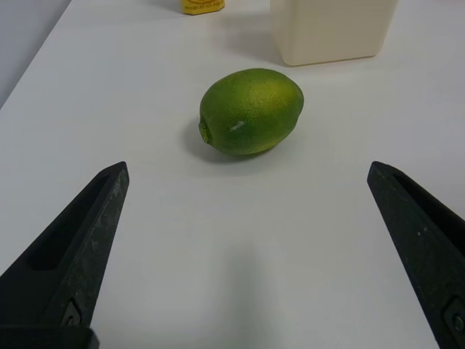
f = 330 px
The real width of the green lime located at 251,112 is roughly 8 centimetres.
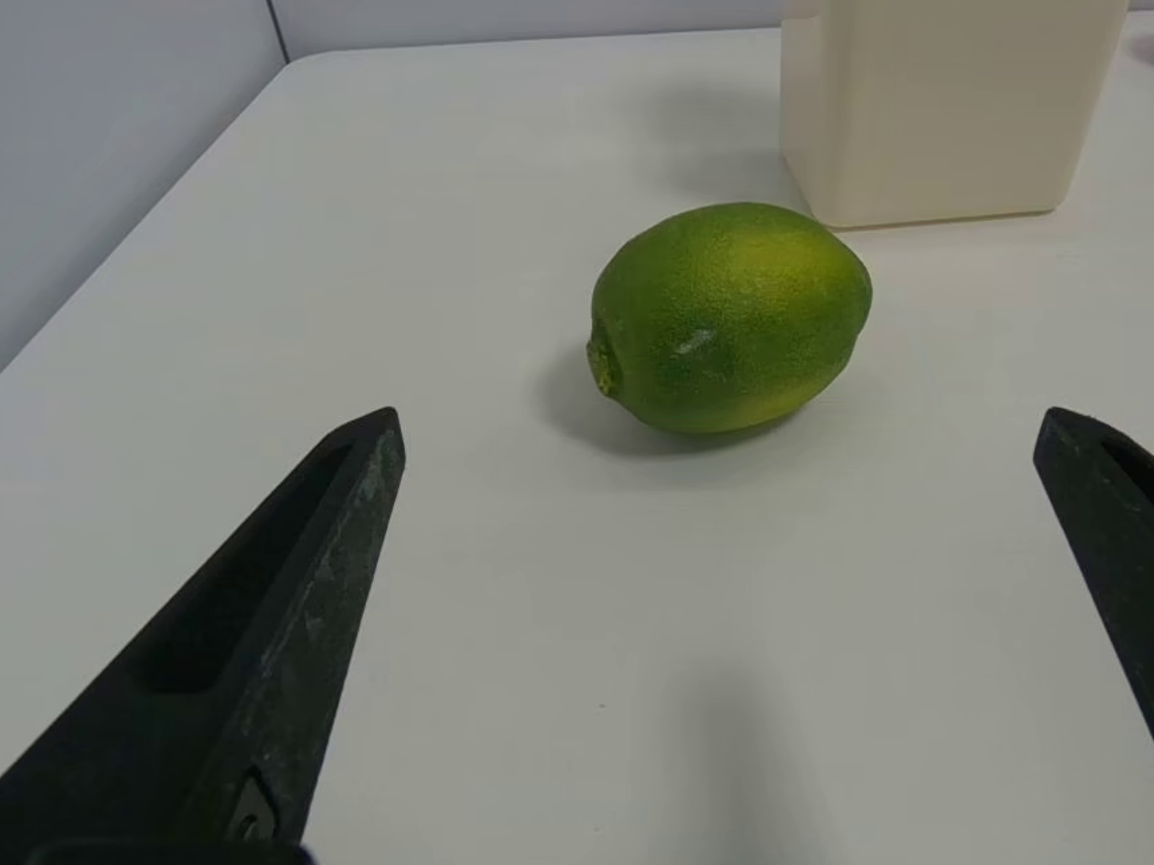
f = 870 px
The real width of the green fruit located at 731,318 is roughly 8 centimetres.
